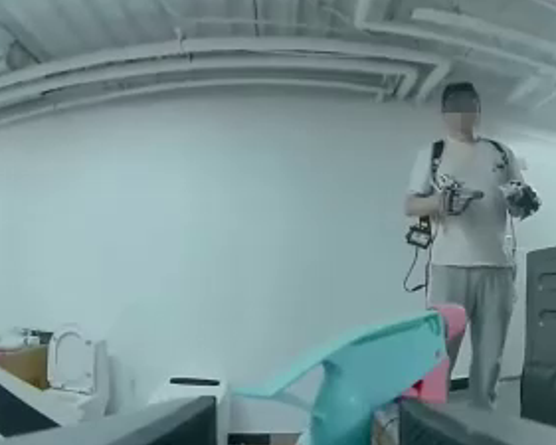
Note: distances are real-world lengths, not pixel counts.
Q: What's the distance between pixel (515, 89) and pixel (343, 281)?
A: approximately 217.4 centimeters
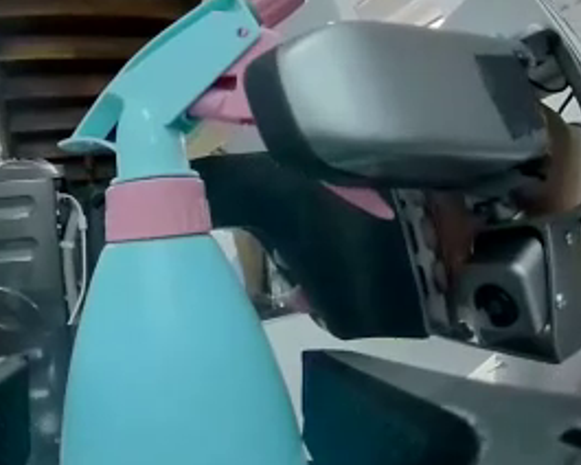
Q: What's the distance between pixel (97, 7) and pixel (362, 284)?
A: approximately 202.6 centimeters
